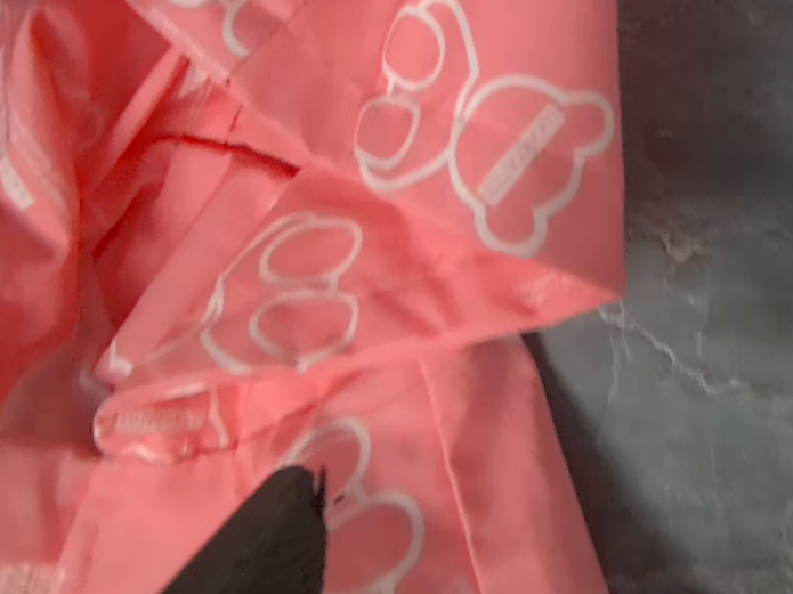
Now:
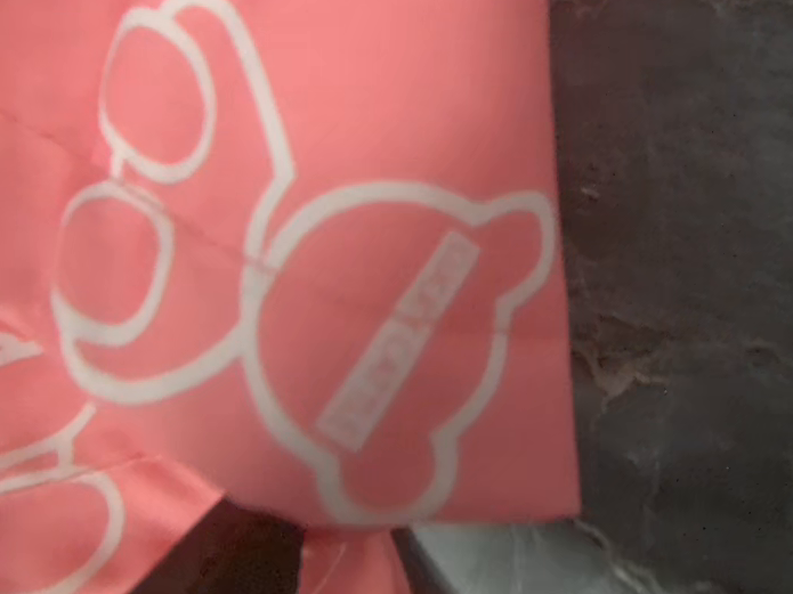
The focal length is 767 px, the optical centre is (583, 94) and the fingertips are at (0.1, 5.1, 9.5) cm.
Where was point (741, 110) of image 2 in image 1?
[764, 78]
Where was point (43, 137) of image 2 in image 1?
[348, 77]
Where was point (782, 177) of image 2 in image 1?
[790, 120]
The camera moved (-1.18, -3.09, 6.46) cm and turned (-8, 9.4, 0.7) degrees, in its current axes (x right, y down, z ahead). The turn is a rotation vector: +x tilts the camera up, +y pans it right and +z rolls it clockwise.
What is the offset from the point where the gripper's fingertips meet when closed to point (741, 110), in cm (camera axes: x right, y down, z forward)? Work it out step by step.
Same point in image 1: (764, 78)
Lens distortion: small
Corrected for the turn = (764, 78) rotated by (8, -9.4, -0.7) degrees = (635, -30)
Disparity in y = -30 - 110 = -140 px
Pixels from centre = -30 - 94 = -124 px
Depth = (focal length · move down - pixels from centre · move ahead) / disparity = (767 · (-3.09) - (-124) · 6.46) / (-140) = (-2370.03 - (-801.04)) / (-140) = -1568.99 / (-140) = 11.2 cm
Right of the camera = (x - centre x) · depth / focal length = (741 - 583) · 11.2 / 767 = 2.3 cm
Down from the camera = (y - centre y) · depth / focal length = (110 - 94) · 11.2 / 767 = 0.2 cm
Offset = (right, down, depth) - fingertips = (2.3, 0.2, 11.2) - (0.1, 5.1, 9.5) = (2.2, -4.9, 1.7) cm
If I closed now, would that point be between the fingertips? no
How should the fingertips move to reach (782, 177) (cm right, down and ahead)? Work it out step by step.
Same point in image 1: (790, 120)
Lens distortion: small
Corrected for the turn = (790, 120) rotated by (8, -9.4, -0.7) degrees = (660, 11)
Disparity in y = 11 - 177 = -166 px
Pixels from centre = 11 - 94 = -83 px
Depth = (focal length · move down - pixels from centre · move ahead) / disparity = (767 · (-3.09) - (-83) · 6.46) / (-166) = (-2370.03 - (-536.18)) / (-166) = -1833.85 / (-166) = 11.0 cm
Right of the camera = (x - centre x) · depth / focal length = (782 - 583) · 11.0 / 767 = 2.9 cm
Down from the camera = (y - centre y) · depth / focal length = (177 - 94) · 11.0 / 767 = 1.2 cm
Offset = (right, down, depth) - fingertips = (2.9, 1.2, 11.0) - (0.1, 5.1, 9.5) = (2.8, -3.9, 1.5) cm
If I closed now, would that point be between the fingertips? no
